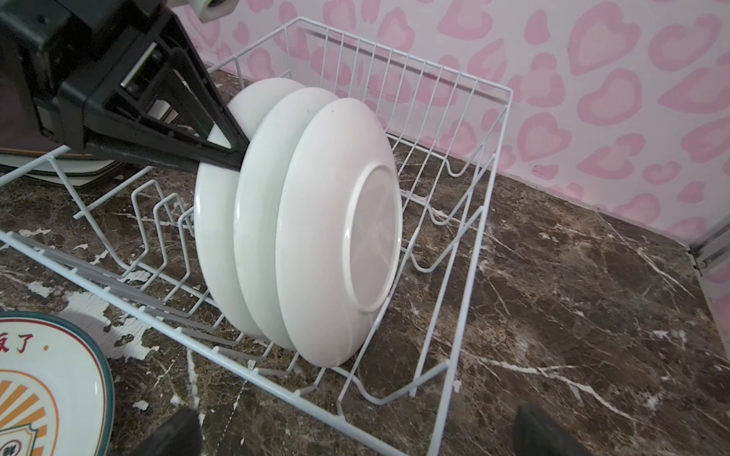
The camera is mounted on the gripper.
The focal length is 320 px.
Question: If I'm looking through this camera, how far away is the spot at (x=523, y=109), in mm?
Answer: It's roughly 497mm from the lens.

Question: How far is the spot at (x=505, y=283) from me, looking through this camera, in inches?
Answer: Somewhere near 15.3in.

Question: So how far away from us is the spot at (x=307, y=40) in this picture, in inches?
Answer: 21.5in, roughly.

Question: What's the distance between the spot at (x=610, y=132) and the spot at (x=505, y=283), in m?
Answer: Just about 0.278m.

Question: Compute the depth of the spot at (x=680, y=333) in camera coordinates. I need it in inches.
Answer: It's roughly 15.2in from the lens.

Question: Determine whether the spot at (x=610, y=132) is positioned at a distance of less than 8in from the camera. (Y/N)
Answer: N

